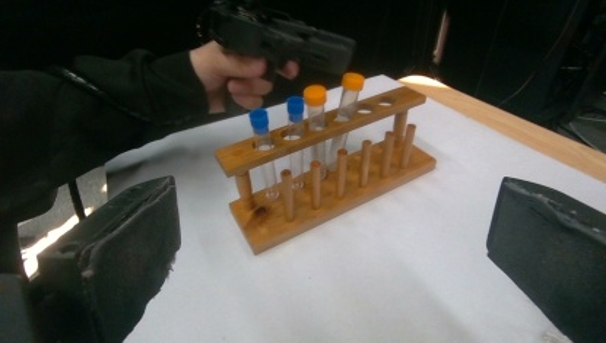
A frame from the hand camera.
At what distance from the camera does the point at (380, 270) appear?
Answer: 0.28m
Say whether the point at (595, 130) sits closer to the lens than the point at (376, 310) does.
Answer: No
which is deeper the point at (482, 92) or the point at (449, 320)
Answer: The point at (482, 92)
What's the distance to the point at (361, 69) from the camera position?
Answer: 1.50m
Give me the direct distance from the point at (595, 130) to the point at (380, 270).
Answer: 1.83m
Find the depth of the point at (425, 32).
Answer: 1.44m
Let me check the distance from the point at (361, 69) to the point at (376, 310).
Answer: 1.40m
